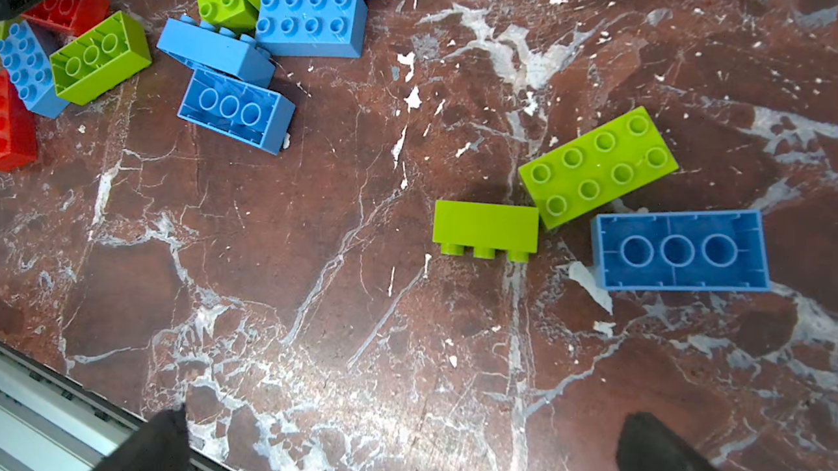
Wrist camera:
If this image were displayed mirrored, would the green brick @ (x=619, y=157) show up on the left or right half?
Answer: left
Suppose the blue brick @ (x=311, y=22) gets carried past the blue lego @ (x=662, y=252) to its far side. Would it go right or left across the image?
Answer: right
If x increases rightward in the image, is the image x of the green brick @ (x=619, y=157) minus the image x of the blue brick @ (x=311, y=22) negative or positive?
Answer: positive
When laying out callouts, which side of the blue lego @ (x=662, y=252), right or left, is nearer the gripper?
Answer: left
